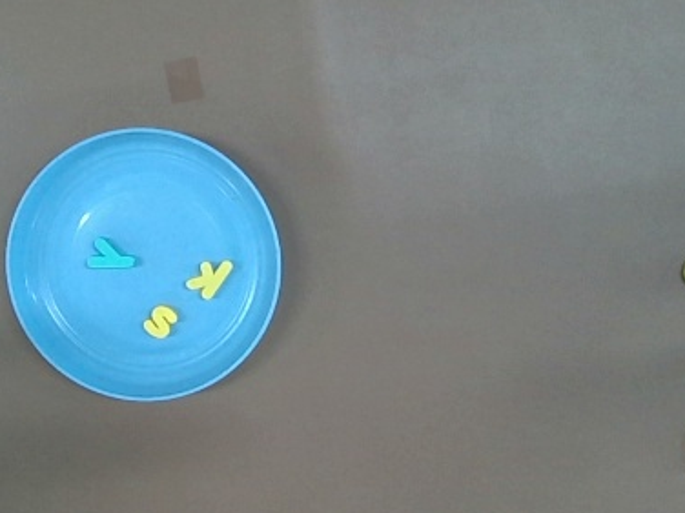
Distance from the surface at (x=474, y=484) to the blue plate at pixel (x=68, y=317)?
342 millimetres.

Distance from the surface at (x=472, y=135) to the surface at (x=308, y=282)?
164 millimetres.

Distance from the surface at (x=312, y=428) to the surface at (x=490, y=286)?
175 millimetres.

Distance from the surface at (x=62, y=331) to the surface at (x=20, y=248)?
69 millimetres.

